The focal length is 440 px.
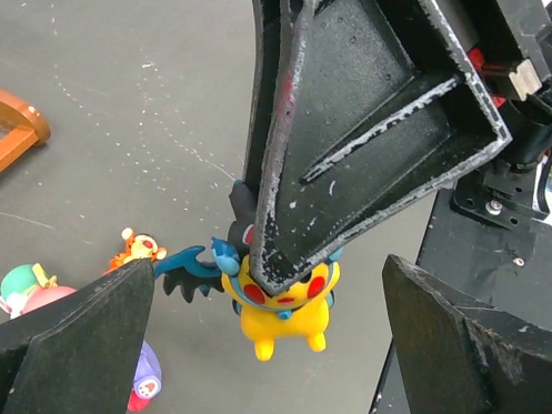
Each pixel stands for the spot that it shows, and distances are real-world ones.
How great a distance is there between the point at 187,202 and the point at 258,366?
0.465 ft

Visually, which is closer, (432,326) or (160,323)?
(432,326)

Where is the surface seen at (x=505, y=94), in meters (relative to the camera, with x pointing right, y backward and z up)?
(0.062, -0.118, 0.030)

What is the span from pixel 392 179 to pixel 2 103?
12.80 inches

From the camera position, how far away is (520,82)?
0.113 metres

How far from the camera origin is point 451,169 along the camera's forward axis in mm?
121

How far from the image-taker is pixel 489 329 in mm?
85

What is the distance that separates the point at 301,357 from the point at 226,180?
0.159m

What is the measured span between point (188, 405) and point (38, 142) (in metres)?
0.238

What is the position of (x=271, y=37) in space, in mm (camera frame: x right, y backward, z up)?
(-1, -136, 53)

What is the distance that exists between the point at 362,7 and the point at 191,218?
25.7 cm

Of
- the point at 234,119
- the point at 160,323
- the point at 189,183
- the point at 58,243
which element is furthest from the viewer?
the point at 234,119

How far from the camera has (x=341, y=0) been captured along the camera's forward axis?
4.38 inches

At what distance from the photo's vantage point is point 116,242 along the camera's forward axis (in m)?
0.323

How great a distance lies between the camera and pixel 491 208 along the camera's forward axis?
1.274 ft

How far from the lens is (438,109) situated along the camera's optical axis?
12.5 cm

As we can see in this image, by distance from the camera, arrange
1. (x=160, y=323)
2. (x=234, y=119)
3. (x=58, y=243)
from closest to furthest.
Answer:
(x=160, y=323) < (x=58, y=243) < (x=234, y=119)

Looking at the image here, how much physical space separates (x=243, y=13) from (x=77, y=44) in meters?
0.194

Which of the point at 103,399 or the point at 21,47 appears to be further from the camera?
the point at 21,47

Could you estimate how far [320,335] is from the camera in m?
0.159

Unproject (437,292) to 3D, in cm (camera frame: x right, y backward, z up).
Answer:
(4.0, -10.9, -2.1)

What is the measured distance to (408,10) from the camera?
4.25 inches
